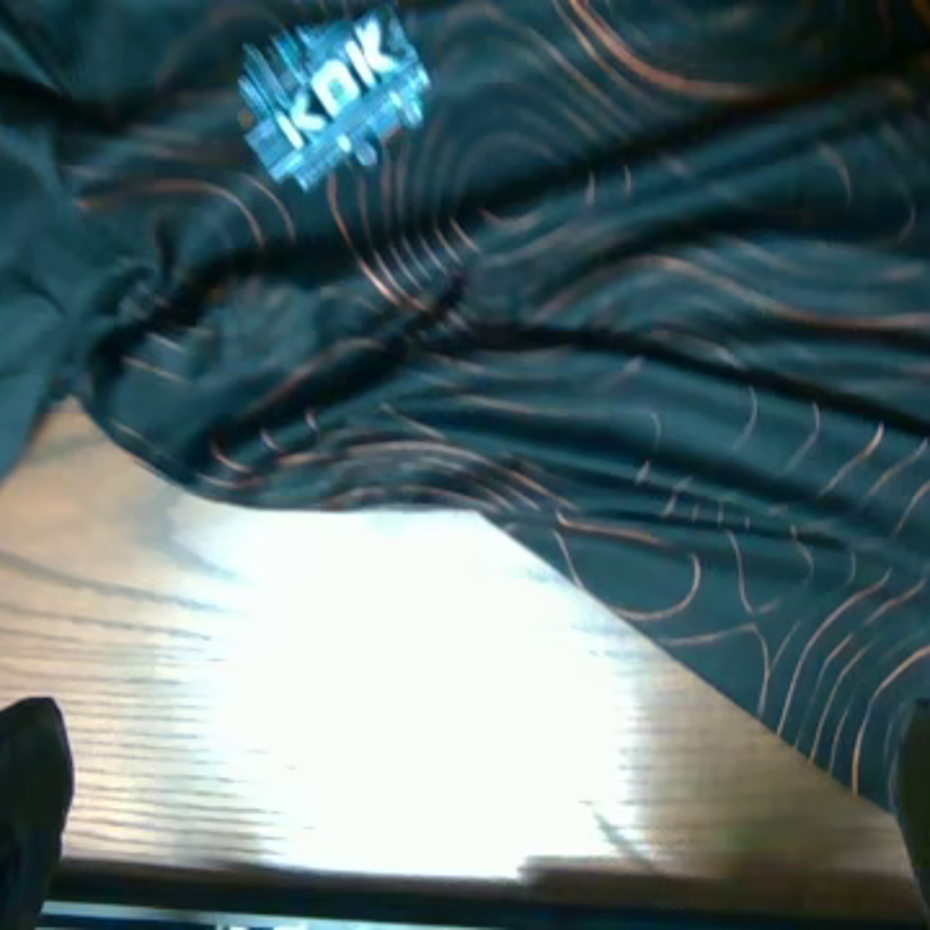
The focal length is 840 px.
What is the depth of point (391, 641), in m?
0.35
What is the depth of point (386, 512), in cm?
34.7
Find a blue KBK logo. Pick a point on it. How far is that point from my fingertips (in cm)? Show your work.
Where the fingertips would meet: at (476, 769), depth ≈ 9.5 cm
Blue KBK logo: at (334, 86), depth ≈ 30.7 cm
Ahead = object depth - fingertip depth = 30.7 - 9.5 = 21.2 cm
Right of the fingertips ≈ -5.2 cm
Down from the fingertips ≈ -17.2 cm
Total distance = √(ahead² + right² + down²) = √(21.2² + (-5.2)² + (-17.2)²) = 27.8 cm
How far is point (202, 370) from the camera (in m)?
0.32
